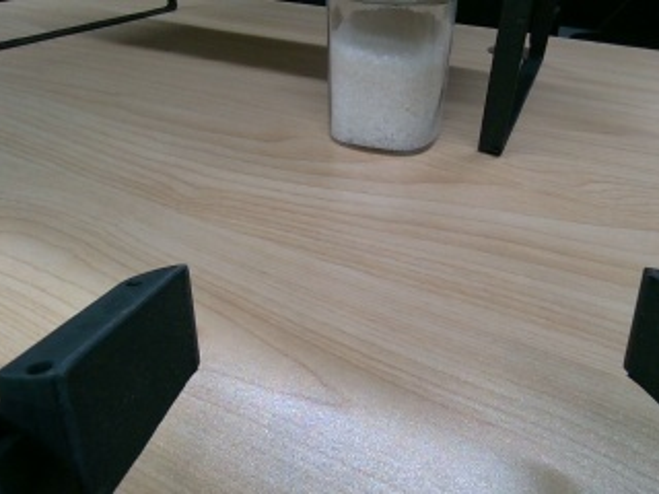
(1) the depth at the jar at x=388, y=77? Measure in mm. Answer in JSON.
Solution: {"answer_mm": 282}
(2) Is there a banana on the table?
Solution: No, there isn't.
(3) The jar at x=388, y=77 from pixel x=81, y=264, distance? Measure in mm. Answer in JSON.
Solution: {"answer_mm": 203}
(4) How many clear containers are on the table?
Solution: There is one clear container.
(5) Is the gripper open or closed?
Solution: The gripper is open.
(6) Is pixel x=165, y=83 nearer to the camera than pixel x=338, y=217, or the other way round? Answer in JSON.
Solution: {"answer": "pixel x=338, y=217"}
